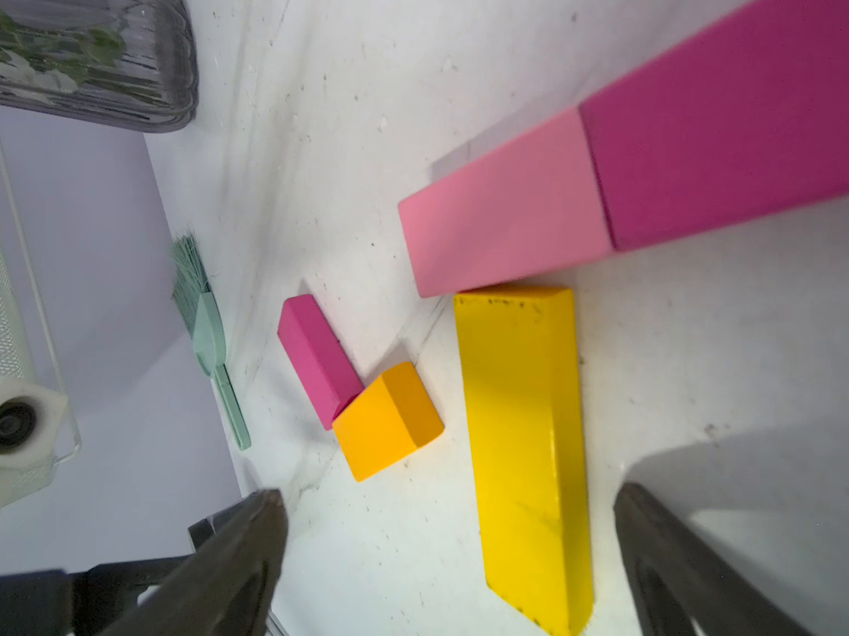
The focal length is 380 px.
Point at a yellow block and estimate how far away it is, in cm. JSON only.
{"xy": [522, 440], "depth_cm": 9.9}
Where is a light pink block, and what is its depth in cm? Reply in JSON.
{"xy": [505, 214], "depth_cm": 8.8}
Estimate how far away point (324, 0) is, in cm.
14.4
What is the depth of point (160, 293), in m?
0.463
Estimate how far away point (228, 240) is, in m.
0.290
